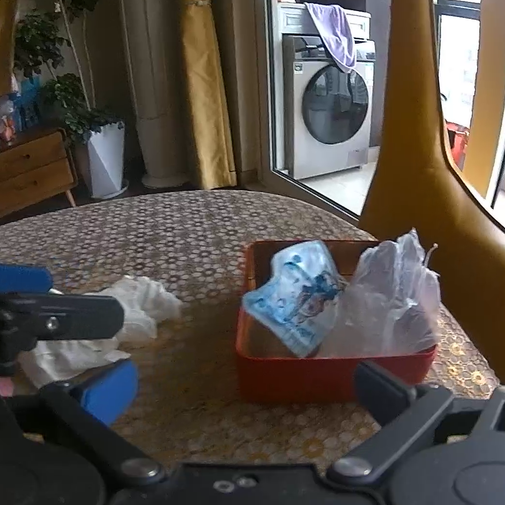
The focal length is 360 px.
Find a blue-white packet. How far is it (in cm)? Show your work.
Position in the image: (294, 304)
Edge pixels: (271, 265), (334, 321)
Size in the image = √((334 − 271)² + (321 − 265)²) = 84 px
True size ≈ 8.7 cm
Distance from the camera = focal length × true size / size in the image = 360 × 8.7 / 84 = 37.3 cm
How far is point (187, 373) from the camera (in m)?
0.35
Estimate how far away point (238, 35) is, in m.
1.33
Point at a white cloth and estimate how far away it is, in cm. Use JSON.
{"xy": [149, 304], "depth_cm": 41.8}
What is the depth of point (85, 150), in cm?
157.4
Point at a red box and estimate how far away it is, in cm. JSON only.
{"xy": [273, 376], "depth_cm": 29.4}
